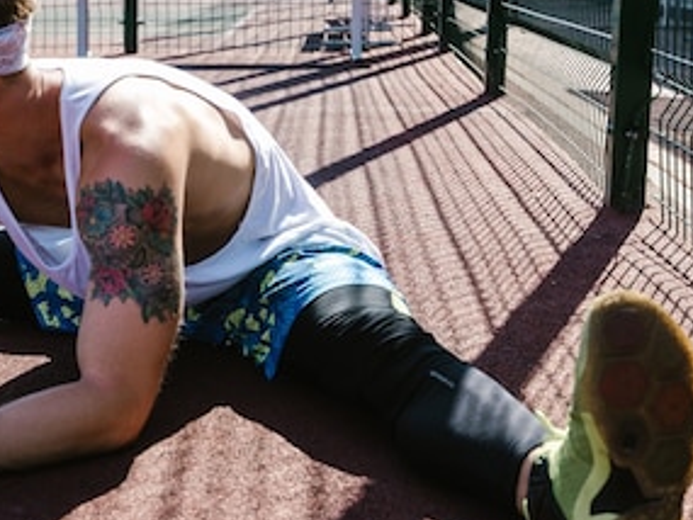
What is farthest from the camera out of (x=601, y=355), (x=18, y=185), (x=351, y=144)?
(x=351, y=144)

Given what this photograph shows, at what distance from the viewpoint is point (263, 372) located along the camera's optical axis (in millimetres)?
2974

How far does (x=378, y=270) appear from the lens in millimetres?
2970

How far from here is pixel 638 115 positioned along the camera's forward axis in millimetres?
4929

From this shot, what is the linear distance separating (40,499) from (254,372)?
32.9 inches

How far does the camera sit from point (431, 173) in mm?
5924

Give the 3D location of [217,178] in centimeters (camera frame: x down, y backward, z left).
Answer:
(-17, -276, 27)

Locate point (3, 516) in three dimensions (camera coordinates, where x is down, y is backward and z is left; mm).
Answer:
(454, -2251, 603)

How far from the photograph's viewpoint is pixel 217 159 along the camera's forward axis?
8.92 feet

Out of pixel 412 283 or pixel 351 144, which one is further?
pixel 351 144

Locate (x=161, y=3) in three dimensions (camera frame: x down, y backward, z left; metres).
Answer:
(-4.40, -21.99, 3.16)

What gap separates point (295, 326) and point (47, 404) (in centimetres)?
66

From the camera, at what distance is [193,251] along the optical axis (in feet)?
9.38

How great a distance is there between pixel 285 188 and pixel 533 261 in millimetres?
1460

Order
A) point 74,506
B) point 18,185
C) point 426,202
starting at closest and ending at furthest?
1. point 74,506
2. point 18,185
3. point 426,202

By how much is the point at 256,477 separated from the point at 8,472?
0.47 meters

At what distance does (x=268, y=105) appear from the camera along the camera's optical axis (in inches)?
332

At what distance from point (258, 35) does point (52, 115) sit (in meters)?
12.4

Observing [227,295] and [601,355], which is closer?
[601,355]

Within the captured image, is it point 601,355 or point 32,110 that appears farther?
point 32,110

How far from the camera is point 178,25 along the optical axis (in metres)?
16.9

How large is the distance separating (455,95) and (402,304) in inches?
239

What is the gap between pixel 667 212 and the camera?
16.4 feet
